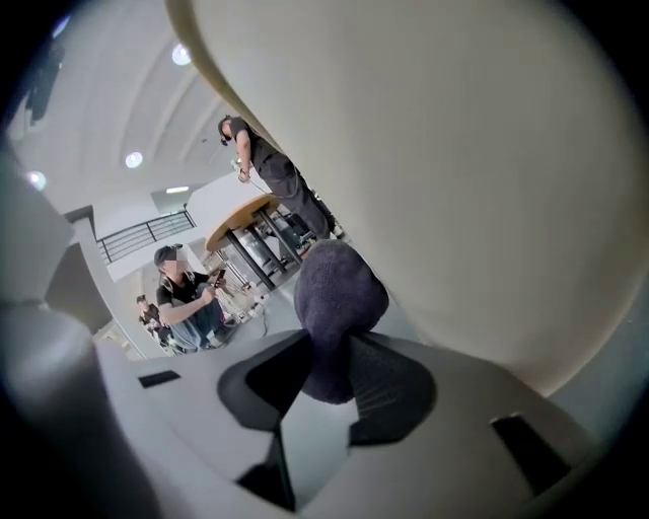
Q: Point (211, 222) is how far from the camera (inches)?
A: Around 159.2 in.
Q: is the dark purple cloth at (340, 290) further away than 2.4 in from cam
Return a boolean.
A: True
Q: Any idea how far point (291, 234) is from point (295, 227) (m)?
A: I get 0.115 m.
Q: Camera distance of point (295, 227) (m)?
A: It's about 2.109 m away.
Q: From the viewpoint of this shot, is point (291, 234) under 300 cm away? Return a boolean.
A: True
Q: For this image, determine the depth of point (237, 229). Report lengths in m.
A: Depth: 1.444 m.
